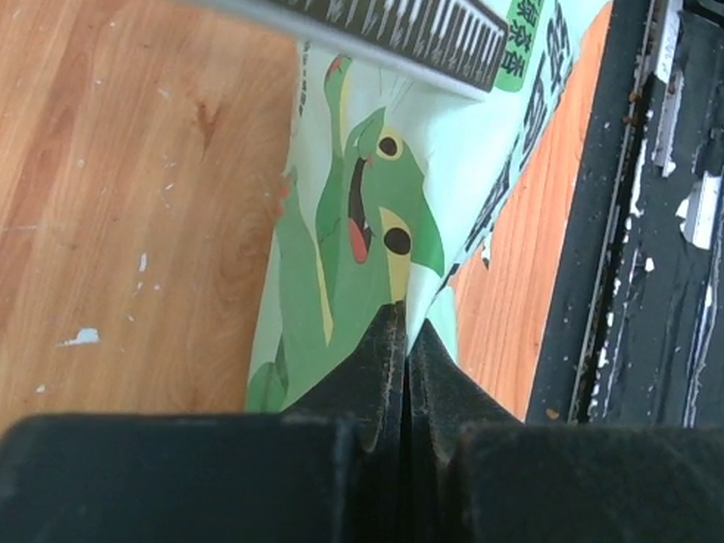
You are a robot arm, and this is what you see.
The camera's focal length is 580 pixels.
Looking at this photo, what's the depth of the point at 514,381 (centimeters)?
I'd say 31.1cm.
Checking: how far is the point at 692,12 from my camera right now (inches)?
Close to 13.6in.
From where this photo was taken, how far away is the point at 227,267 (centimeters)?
28.6cm from the camera.
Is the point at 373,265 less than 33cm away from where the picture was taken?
Yes.
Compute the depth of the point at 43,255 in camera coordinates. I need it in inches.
Roughly 10.7in.
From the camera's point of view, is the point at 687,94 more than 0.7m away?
No.
